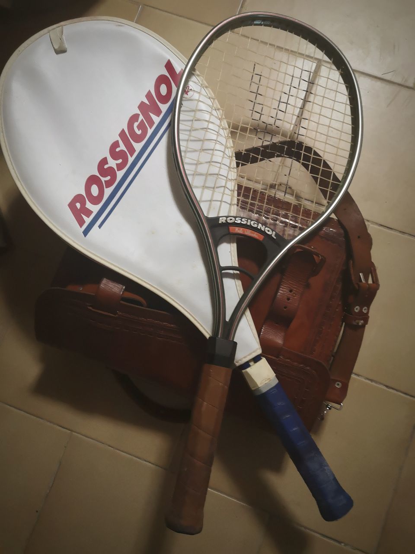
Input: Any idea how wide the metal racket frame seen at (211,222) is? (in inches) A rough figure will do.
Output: 9 in
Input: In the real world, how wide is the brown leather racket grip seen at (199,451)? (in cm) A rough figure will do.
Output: 3 cm
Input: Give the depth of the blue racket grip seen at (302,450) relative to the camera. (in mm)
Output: 574 mm
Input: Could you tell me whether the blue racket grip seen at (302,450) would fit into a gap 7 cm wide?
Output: Yes
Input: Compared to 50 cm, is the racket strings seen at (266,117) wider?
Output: No
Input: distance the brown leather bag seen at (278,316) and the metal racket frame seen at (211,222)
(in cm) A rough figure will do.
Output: 14 cm
